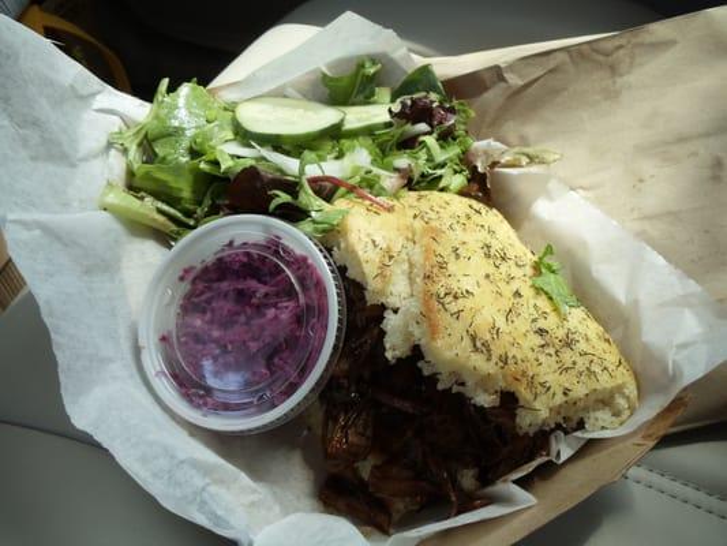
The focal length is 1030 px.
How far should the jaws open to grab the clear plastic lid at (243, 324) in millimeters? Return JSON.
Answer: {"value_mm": 79}
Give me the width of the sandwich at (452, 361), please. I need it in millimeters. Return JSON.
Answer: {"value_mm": 112}
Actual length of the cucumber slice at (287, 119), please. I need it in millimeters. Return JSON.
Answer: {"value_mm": 43}
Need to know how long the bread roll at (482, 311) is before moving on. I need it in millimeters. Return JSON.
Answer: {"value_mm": 124}
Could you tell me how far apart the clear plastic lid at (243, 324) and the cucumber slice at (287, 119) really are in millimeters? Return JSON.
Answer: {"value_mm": 93}
